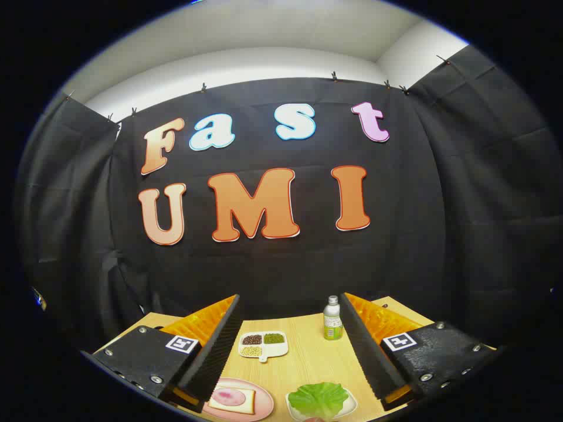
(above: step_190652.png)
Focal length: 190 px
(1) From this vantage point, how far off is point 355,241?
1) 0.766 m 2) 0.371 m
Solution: 1)
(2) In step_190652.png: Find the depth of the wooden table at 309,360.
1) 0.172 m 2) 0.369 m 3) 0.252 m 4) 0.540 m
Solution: 2)
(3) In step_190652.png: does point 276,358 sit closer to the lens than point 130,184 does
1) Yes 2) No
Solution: 1)
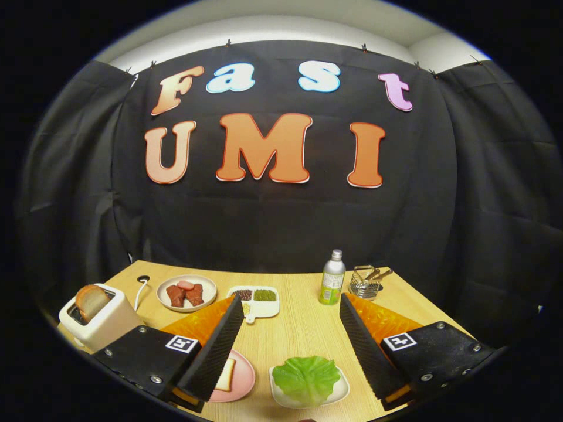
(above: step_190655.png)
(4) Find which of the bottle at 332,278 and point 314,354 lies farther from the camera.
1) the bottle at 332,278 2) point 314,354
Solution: 1)
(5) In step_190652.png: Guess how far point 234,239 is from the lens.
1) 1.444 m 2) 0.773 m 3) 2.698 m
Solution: 2)
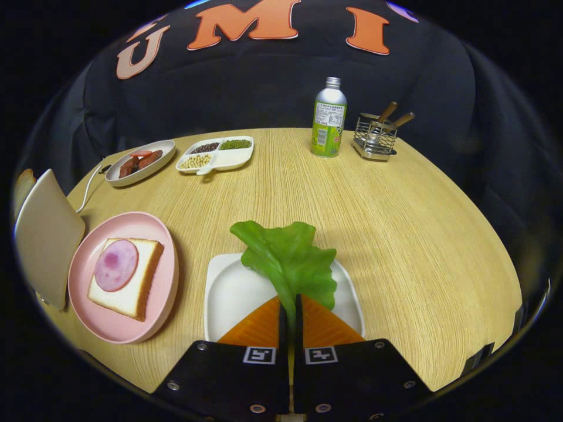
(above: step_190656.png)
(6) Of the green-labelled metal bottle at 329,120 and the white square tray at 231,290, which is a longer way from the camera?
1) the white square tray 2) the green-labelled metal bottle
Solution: 2)
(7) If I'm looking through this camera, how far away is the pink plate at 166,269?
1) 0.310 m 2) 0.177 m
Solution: 2)
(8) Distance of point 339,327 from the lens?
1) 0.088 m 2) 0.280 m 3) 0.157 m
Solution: 1)
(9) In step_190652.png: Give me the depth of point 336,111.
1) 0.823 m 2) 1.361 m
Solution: 1)
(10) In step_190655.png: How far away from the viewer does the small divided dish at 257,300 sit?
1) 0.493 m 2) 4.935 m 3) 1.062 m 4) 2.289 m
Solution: 1)
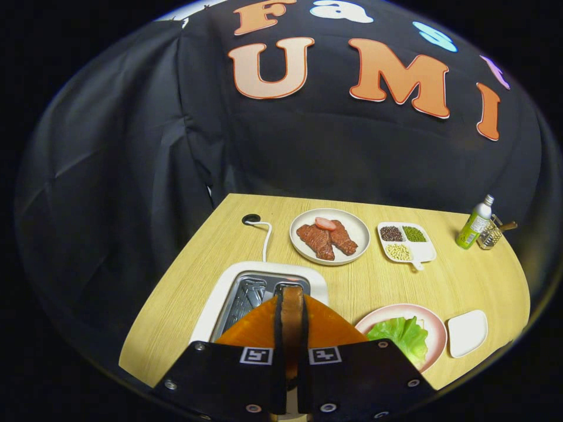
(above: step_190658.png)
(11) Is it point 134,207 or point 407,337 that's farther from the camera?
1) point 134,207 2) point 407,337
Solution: 1)
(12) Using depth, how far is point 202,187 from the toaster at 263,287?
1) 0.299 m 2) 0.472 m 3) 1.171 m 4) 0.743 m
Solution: 4)
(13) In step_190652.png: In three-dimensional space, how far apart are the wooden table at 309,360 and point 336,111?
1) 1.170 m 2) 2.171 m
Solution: 1)
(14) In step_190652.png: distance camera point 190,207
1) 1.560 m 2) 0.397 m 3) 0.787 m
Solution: 3)
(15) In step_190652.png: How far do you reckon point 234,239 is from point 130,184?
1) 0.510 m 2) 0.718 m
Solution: 2)
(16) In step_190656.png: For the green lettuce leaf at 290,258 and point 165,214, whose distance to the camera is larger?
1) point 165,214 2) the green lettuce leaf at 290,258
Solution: 1)
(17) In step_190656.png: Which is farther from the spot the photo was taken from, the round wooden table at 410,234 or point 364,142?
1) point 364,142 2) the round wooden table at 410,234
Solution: 1)
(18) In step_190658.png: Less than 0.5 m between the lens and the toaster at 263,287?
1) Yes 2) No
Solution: 1)
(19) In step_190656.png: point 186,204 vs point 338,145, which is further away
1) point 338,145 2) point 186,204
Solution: 1)
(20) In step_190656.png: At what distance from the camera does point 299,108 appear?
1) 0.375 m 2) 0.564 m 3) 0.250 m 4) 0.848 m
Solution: 2)
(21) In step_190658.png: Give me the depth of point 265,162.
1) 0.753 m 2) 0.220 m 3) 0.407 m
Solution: 1)
